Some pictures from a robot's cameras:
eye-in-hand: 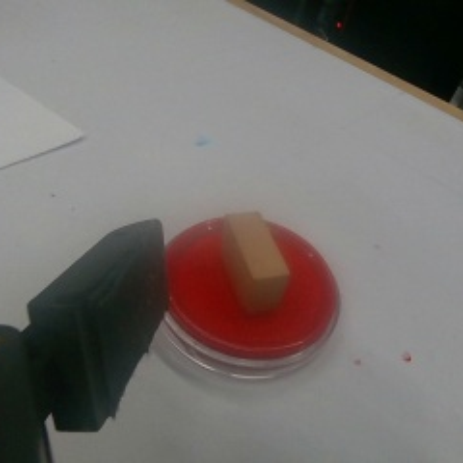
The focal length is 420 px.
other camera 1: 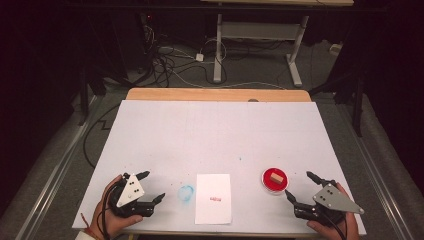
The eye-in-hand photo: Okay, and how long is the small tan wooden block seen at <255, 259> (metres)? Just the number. 0.041
